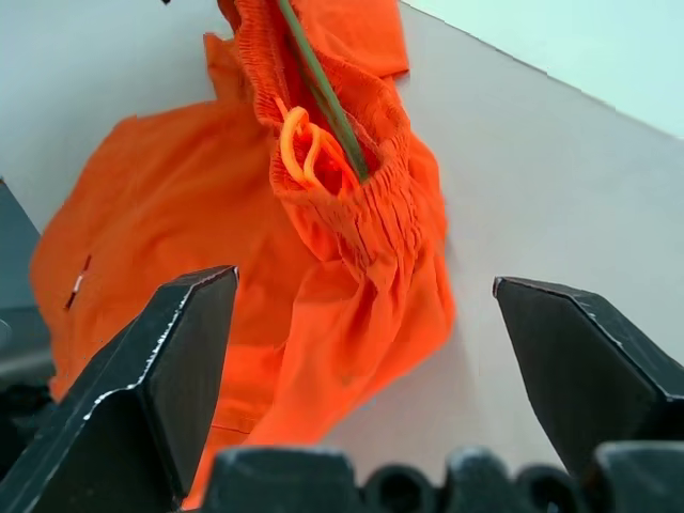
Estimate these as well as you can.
* **depth at pixel column 96, row 133:** 37.3 cm
* **pixel column 498, row 45 camera depth:** 38.0 cm
* **pixel column 597, row 441 camera range:** 6.7 cm
* **estimated depth of pixel column 364, row 17:** 37.0 cm
* **depth at pixel column 237, row 246:** 24.9 cm
* **pixel column 55, row 323 depth:** 28.1 cm
* **pixel column 498, row 45 → pixel column 96, row 133 length:** 37.0 cm
* **pixel column 322, row 409 distance from lens:** 15.8 cm
